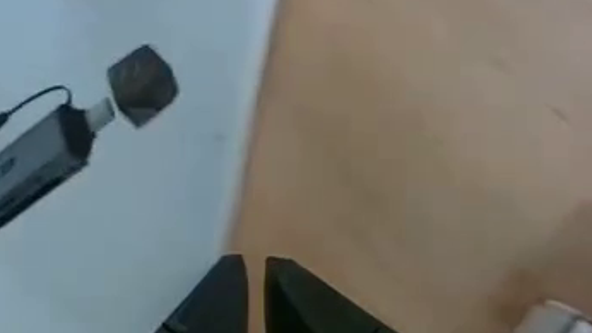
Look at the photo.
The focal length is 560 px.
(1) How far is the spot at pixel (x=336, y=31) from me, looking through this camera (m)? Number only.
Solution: 0.121
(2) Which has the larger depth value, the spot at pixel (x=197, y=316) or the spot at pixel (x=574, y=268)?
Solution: spot at pixel (x=574, y=268)
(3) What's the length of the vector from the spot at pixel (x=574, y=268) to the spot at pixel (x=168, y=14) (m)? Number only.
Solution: 0.096
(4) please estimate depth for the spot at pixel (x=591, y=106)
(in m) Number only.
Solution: 0.118
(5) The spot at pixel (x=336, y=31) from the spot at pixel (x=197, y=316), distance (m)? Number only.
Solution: 0.070
